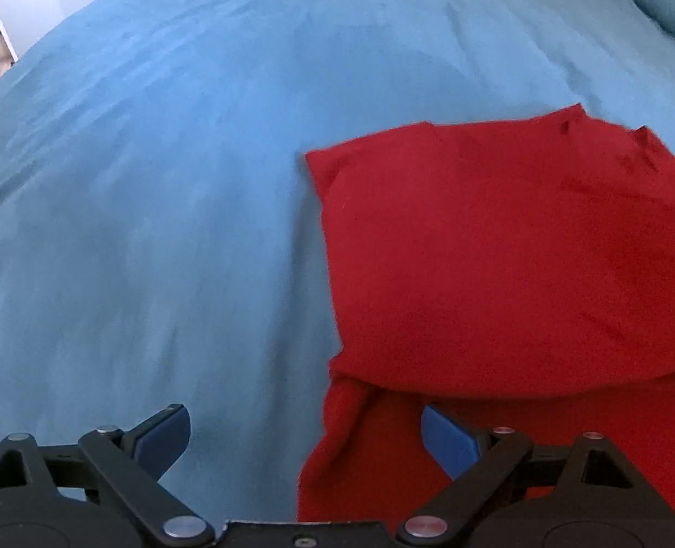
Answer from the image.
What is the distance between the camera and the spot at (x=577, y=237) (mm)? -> Maybe 201 mm.
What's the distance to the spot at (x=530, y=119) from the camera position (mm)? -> Approximately 269 mm.
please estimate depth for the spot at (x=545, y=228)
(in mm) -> I'd estimate 202 mm.
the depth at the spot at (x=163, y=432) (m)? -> 0.109 m.
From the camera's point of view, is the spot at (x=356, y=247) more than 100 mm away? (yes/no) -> yes
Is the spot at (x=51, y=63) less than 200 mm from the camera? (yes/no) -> no
